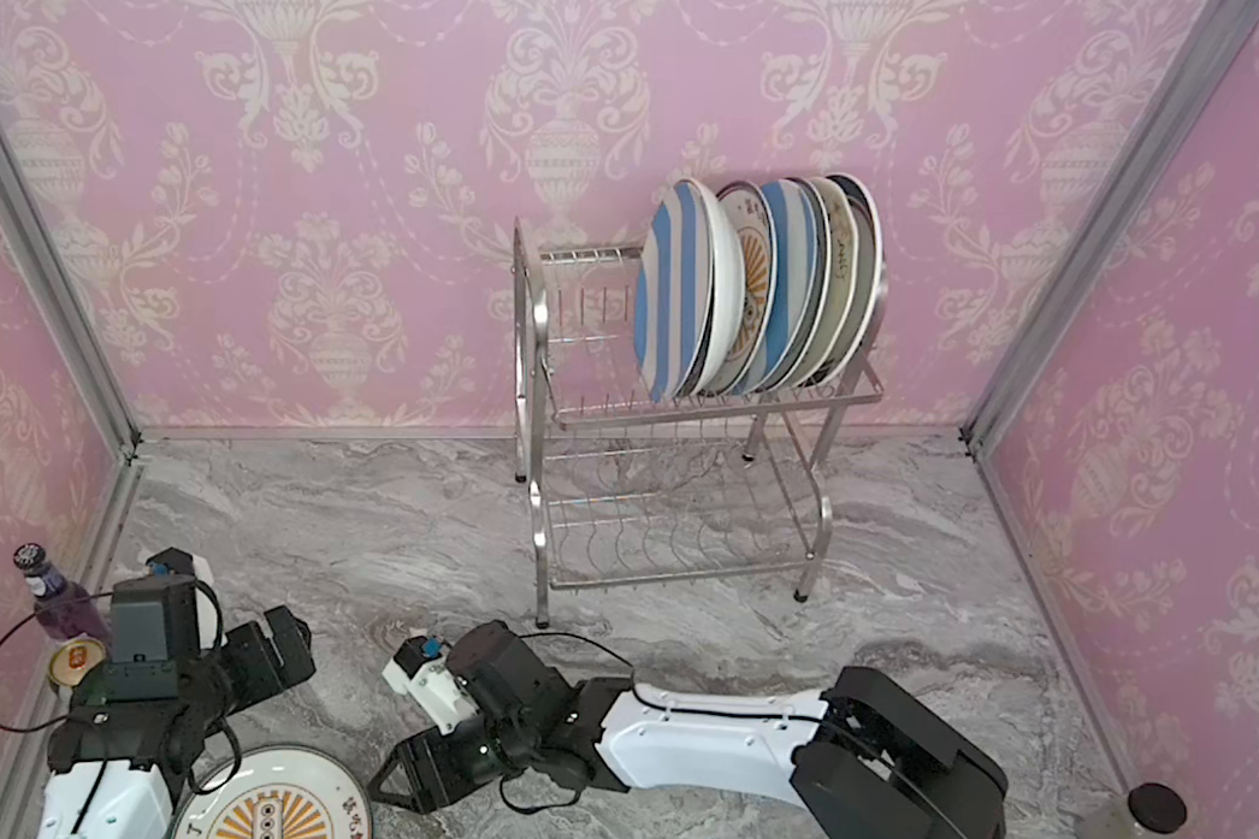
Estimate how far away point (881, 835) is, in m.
0.496
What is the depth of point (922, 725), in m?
0.532
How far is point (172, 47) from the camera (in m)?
0.878
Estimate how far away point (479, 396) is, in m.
1.226
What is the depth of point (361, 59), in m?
0.886
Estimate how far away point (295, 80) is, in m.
0.901
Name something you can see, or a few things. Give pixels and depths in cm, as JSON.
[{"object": "purple drink bottle", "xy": [64, 608], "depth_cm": 89.5}]
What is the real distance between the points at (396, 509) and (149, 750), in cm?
62.8
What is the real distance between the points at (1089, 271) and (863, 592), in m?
0.447
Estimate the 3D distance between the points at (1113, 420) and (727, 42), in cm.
60.8
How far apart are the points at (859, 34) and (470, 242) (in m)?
0.447
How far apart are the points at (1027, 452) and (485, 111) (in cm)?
82.3
